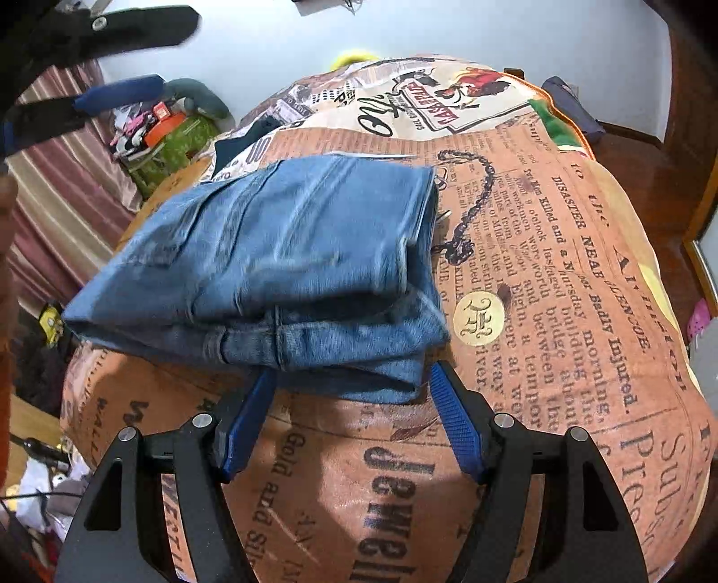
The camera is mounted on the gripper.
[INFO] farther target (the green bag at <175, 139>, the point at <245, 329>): the green bag at <175, 139>
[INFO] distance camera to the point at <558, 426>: 8cm
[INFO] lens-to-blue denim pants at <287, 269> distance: 12cm
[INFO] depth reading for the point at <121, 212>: 128cm
